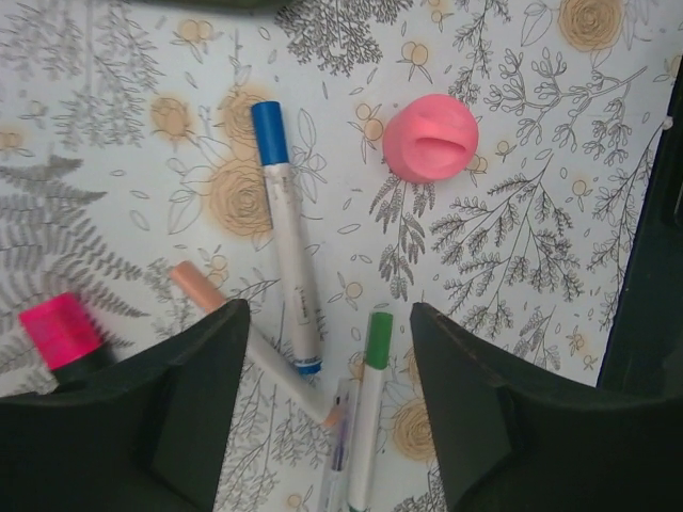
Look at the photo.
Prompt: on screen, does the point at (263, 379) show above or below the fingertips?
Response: below

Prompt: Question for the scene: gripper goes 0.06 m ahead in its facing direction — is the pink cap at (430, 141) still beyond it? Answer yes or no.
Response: yes

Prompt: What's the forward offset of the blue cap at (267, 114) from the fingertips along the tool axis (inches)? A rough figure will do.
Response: approx. 4 in

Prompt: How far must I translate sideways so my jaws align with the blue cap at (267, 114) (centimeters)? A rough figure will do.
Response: 3 cm left

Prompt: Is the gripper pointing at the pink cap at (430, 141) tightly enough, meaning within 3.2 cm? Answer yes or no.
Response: no

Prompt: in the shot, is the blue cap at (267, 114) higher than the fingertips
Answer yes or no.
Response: yes

